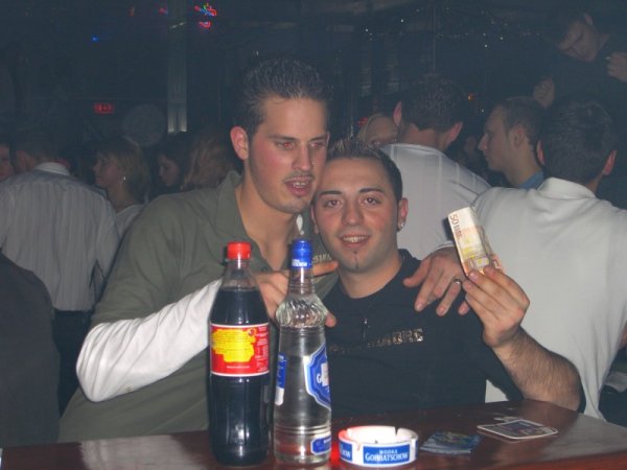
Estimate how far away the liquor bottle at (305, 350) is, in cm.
168.0
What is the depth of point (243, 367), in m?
1.623
